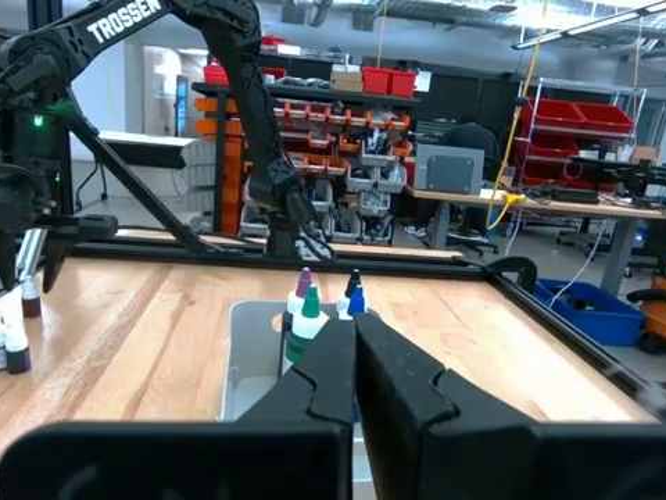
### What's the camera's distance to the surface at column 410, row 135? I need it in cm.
About 237.3 cm

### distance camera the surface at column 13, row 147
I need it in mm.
About 440 mm

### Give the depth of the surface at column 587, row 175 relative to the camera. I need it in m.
About 3.752 m

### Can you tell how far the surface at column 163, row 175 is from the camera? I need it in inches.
About 136.4 in

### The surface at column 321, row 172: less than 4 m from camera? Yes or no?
Yes

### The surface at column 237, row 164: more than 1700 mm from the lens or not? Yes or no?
Yes

